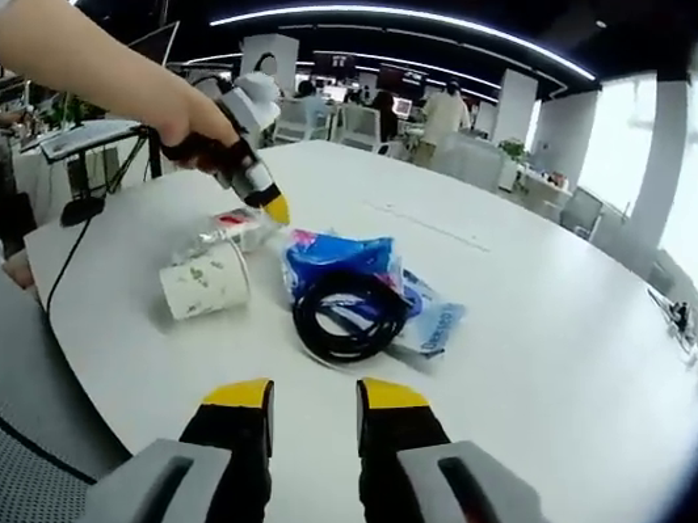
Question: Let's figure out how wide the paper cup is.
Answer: 5.6 cm.

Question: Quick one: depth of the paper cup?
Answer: 24.5 cm.

